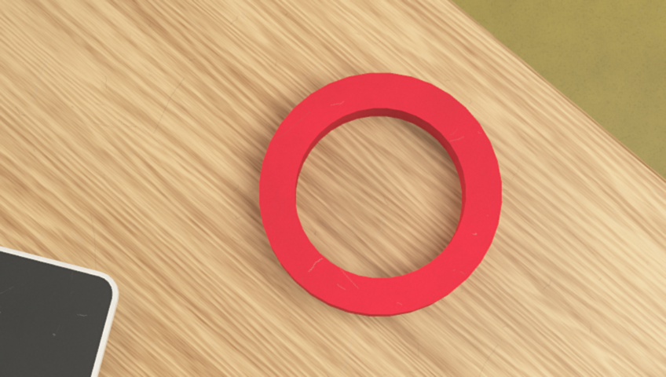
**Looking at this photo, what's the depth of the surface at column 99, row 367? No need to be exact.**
80 cm

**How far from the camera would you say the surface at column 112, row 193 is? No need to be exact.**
81 cm

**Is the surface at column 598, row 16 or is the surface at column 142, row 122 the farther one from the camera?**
the surface at column 598, row 16

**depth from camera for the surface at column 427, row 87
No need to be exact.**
79 cm

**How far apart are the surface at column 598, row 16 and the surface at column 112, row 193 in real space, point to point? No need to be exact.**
98 cm

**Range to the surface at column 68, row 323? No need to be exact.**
80 cm

